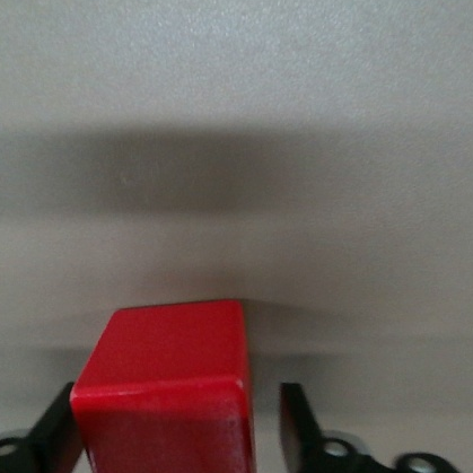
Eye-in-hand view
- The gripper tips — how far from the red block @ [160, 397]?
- around 2.0 in
